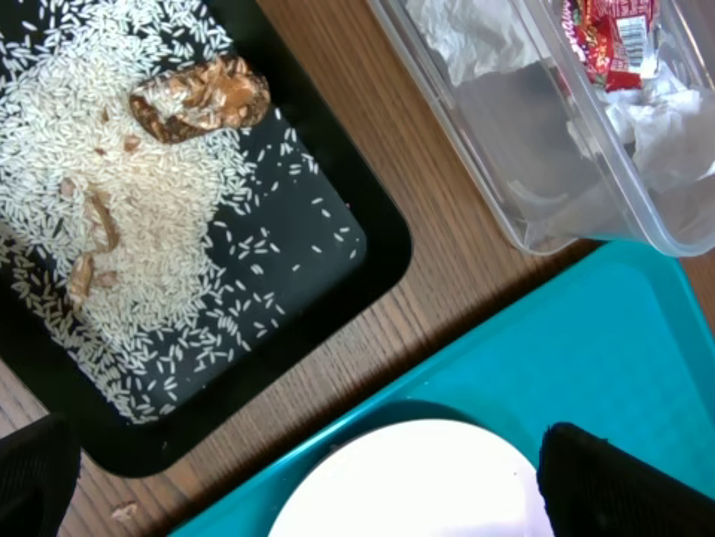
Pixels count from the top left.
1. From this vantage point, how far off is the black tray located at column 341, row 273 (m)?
That's 0.277 m.
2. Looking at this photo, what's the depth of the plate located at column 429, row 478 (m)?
It's roughly 0.296 m from the lens.
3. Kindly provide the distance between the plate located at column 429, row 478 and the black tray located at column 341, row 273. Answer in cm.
13.5 cm
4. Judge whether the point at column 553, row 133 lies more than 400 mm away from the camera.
No
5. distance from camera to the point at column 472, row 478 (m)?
Maybe 0.303 m.
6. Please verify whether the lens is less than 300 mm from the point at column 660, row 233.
Yes
